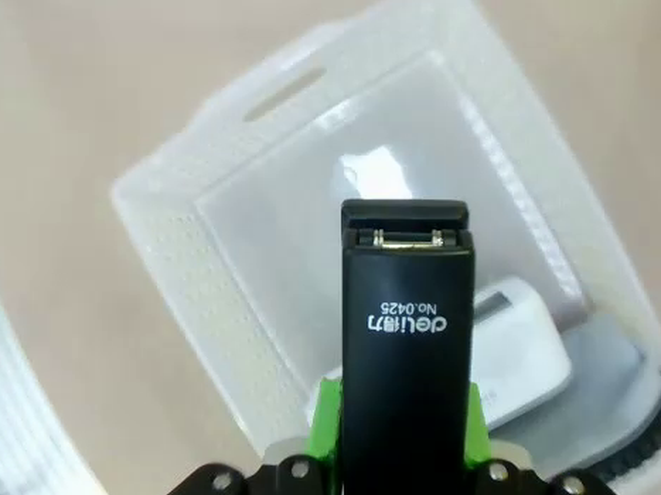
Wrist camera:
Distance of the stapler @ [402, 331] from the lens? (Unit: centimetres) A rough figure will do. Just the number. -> 10
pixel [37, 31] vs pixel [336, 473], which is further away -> pixel [37, 31]
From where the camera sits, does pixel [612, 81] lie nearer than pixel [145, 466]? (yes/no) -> Yes
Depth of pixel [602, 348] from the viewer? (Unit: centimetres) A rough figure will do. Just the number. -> 23
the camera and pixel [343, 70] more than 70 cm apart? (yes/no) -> No
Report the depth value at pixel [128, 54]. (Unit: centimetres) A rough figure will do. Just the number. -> 34
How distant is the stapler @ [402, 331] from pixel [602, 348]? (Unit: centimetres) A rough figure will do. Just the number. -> 19
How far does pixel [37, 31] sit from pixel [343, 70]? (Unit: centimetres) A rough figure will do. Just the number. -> 28
